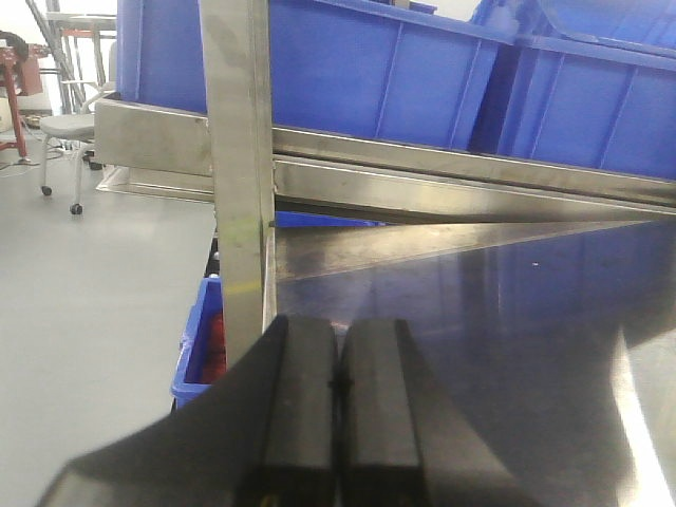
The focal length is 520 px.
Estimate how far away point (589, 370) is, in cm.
35.0
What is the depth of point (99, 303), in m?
1.985
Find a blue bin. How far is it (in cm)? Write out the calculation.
Pixel: (566, 100)
Edges: (572, 164), (590, 45)
Size in the image = sqrt((590 - 572)^2 + (164 - 45)^2) = 120 px
True size ≈ 14.9 cm
Depth = focal length * true size / size in the image = 520 * 14.9 / 120 = 64.6 cm
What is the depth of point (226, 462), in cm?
6.5
